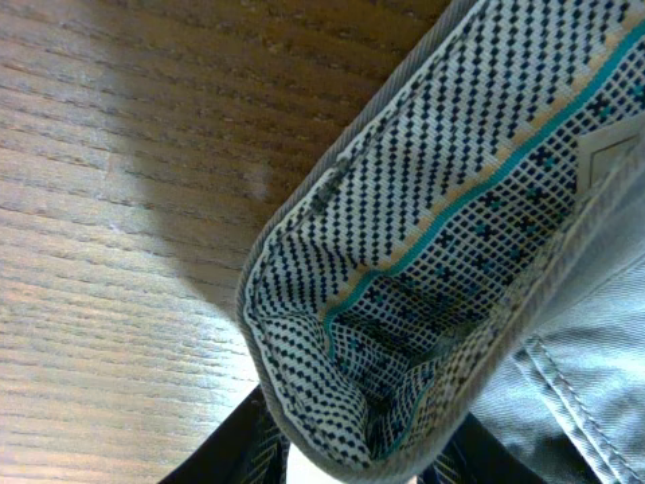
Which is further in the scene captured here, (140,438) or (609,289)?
(140,438)

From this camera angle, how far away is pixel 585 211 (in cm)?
6.5

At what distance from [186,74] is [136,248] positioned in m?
0.033

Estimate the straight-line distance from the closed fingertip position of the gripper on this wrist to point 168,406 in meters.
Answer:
0.044

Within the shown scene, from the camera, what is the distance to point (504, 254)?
75mm

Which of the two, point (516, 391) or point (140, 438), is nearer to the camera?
point (516, 391)

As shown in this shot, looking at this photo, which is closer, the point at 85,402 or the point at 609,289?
the point at 609,289

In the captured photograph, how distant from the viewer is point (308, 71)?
0.063 m

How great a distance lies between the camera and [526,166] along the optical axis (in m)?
0.067

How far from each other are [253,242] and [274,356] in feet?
0.066

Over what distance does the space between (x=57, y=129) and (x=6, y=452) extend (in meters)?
0.095

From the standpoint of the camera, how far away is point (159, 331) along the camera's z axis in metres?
0.091

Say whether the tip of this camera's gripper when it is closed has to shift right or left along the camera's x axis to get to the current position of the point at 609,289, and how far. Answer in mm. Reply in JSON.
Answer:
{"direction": "right", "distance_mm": 49}

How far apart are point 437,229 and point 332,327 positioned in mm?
27

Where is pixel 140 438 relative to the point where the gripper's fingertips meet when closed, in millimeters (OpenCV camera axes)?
(-52, 16, 18)

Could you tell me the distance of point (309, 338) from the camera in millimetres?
77

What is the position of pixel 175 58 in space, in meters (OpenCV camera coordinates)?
(-0.020, -0.025, 0.061)

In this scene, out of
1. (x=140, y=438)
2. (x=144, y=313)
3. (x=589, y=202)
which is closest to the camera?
(x=589, y=202)

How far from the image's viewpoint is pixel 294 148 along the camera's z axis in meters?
0.069

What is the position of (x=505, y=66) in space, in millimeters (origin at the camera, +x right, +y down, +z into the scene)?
(26, -25, 59)

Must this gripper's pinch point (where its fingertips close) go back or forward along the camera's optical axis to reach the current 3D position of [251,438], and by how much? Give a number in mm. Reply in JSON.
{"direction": "back", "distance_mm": 28}

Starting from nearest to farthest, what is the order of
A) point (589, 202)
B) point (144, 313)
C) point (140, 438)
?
point (589, 202) → point (144, 313) → point (140, 438)

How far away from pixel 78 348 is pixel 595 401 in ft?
0.372

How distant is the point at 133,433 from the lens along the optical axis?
0.368 feet

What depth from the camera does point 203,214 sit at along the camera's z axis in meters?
0.076

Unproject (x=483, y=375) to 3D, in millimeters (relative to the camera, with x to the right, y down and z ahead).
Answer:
(24, 20, 64)

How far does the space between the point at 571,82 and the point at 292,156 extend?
0.043m
